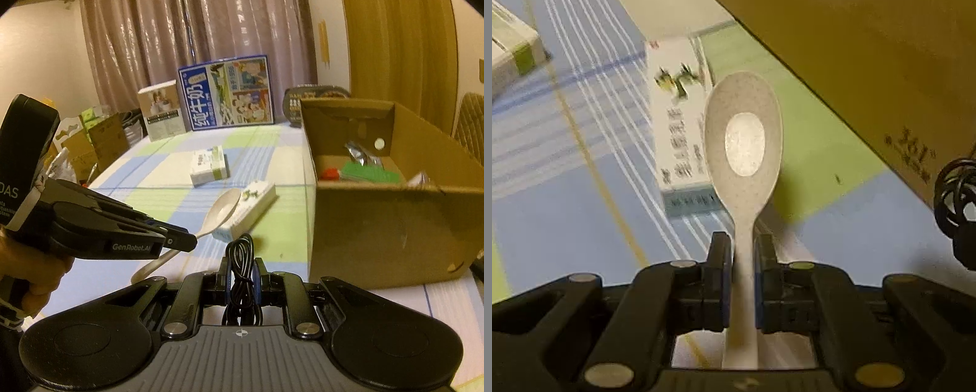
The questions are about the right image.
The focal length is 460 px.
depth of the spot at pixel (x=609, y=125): 283 mm.
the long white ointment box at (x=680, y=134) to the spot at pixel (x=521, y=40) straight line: 149 mm.
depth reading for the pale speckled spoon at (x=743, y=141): 196 mm.
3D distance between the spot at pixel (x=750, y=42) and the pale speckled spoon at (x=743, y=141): 170 mm.
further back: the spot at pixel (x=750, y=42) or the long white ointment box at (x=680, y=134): The spot at pixel (x=750, y=42).
